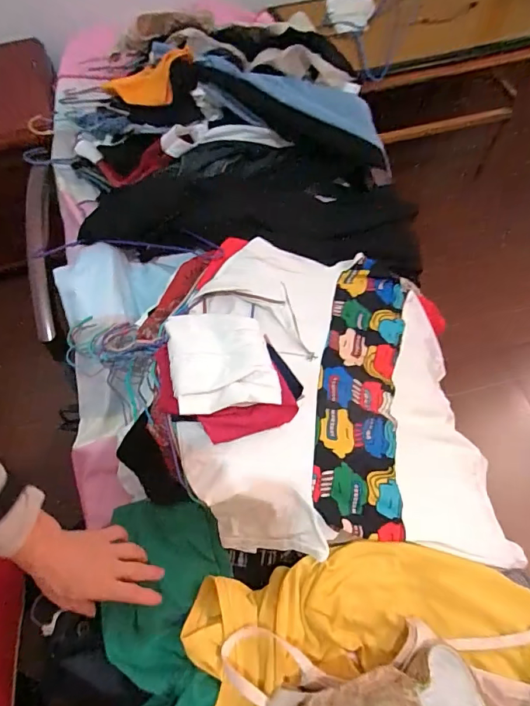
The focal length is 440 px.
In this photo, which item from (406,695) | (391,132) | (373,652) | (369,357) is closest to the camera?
(406,695)

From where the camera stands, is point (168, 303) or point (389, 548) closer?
point (389, 548)

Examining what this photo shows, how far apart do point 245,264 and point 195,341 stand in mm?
187

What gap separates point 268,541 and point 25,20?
1161 millimetres

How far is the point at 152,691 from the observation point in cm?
44.5

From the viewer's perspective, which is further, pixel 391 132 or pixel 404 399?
pixel 391 132

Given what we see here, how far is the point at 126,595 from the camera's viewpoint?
449mm

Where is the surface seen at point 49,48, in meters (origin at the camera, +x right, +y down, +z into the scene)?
(-0.546, -0.763, 1.058)

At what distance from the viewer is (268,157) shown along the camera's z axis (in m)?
0.907

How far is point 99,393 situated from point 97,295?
161 mm

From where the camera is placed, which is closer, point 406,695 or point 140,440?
point 406,695

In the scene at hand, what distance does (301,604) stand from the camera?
51.4 cm

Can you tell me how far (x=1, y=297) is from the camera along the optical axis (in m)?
1.226

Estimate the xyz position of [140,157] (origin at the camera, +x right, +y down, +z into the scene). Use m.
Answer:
(-0.239, -0.367, 0.811)

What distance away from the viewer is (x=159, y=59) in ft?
2.840

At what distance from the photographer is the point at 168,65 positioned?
2.738ft

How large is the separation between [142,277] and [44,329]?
198mm

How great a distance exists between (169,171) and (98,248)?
0.748 ft

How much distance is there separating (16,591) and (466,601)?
0.600 metres

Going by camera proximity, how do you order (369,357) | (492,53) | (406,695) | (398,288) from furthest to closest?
(492,53)
(398,288)
(369,357)
(406,695)

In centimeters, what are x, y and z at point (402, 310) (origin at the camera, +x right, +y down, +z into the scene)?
(22.1, -6.8, 75.1)

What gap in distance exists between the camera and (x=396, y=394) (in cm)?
66.6

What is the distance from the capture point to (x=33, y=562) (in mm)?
387
